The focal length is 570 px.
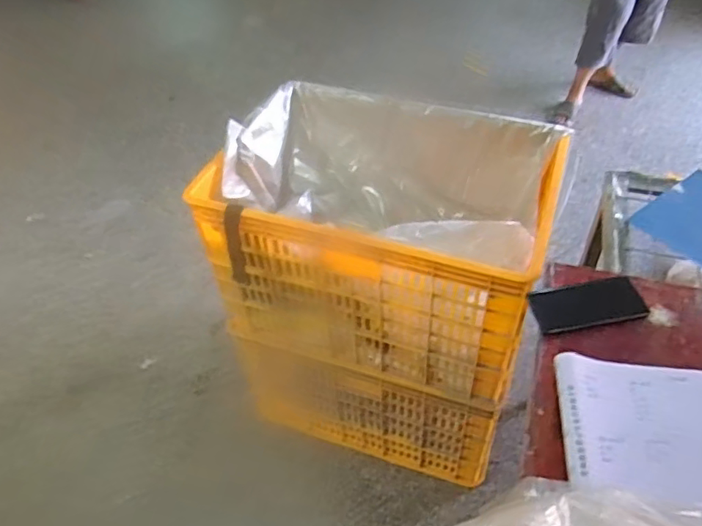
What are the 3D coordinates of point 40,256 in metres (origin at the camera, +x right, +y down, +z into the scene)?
(-1.195, -0.027, 2.285)

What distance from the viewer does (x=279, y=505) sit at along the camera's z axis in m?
1.57

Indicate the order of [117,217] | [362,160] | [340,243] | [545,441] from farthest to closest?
1. [117,217]
2. [362,160]
3. [340,243]
4. [545,441]

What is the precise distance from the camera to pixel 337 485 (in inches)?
61.97

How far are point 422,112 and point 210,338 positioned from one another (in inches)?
41.26

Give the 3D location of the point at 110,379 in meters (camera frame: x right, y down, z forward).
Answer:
(-0.763, 0.372, 1.870)

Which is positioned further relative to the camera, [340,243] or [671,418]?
[340,243]

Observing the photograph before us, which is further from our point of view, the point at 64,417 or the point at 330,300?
the point at 64,417

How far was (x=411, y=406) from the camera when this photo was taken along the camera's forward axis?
53.52 inches

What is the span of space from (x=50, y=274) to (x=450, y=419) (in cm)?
165.6

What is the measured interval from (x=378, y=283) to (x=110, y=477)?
1.13m

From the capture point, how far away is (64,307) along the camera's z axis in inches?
83.12

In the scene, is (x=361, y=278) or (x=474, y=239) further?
(x=474, y=239)

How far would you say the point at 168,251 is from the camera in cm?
218.4

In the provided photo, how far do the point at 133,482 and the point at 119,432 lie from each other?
16.1 cm

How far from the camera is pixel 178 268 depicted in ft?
6.98

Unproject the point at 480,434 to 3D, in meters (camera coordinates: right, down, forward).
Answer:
(0.308, 0.406, 1.346)

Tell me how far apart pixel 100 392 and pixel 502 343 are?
1.34 m

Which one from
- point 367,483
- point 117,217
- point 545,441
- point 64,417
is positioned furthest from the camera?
point 117,217

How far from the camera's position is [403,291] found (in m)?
1.06

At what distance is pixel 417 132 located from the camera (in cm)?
129.9

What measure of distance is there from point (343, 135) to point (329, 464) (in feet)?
2.96

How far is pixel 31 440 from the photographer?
5.781 feet
